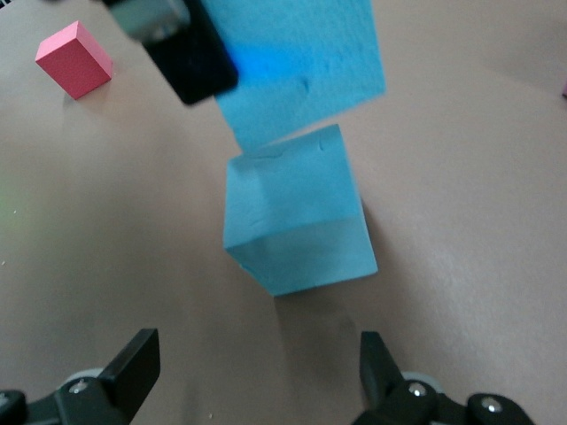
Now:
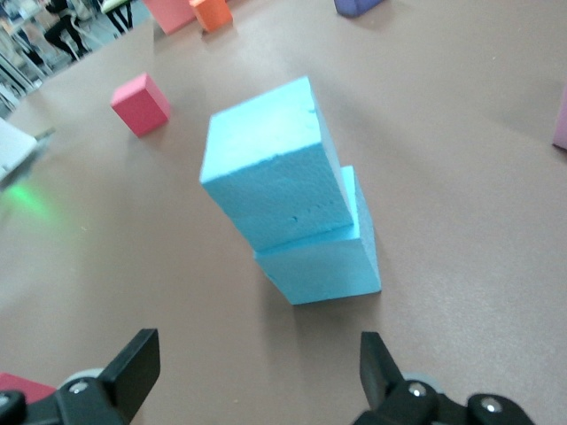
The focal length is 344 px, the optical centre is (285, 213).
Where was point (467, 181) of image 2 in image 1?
[467, 141]
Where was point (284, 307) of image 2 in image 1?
[264, 299]
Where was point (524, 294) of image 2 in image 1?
[543, 272]
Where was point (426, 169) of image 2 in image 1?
[418, 128]
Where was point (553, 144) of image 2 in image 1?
[562, 95]
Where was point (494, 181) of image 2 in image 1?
[498, 140]
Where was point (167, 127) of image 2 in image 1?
[110, 88]
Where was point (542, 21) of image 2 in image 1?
out of view
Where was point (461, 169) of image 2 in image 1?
[458, 127]
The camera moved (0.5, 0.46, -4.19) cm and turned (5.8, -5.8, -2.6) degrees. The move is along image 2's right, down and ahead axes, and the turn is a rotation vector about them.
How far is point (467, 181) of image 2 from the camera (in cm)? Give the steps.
Same point in image 1: (467, 141)
Lens distortion: small
Without the rotation = (467, 141) rotated by (-5.8, 5.8, 2.6) degrees = (514, 183)
Parallax in x = 514 - 467 = 47 px
Pixels from centre = 514 - 285 = 229 px
Depth = (focal length * move right - pixels from centre * move ahead) / parallax = (344 * 0.5 - 229 * (-4.19)) / 47 = (172 - (-959.51)) / 47 = 1131.51 / 47 = 24.1 cm
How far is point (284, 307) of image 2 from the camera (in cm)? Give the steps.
Same point in image 1: (264, 299)
Lens distortion: small
Without the rotation = (264, 299) rotated by (-5.8, 5.8, 2.6) degrees = (294, 337)
Parallax in y = 337 - 307 = 30 px
Pixels from centre = 337 - 213 = 124 px
Depth = (focal length * move down - pixels from centre * move ahead) / parallax = (344 * 0.46 - 124 * (-4.19)) / 30 = (158.24 - (-519.56)) / 30 = 677.8 / 30 = 22.6 cm
